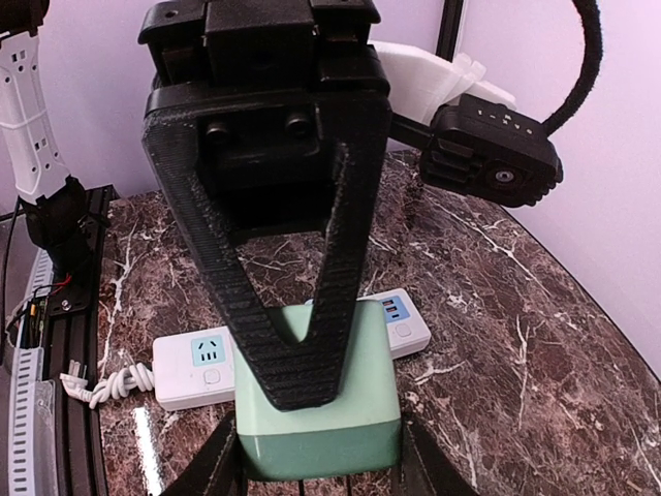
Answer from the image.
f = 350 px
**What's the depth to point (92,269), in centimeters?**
I'd say 44.1 centimeters.

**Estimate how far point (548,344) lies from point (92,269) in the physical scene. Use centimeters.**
Best guess: 64.9 centimeters.

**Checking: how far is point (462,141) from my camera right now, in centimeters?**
Its depth is about 11.2 centimeters.

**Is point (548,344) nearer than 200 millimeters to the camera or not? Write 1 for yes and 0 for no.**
0

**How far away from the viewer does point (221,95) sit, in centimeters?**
About 8.5 centimeters.

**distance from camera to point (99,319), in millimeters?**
The depth is 389 millimeters.

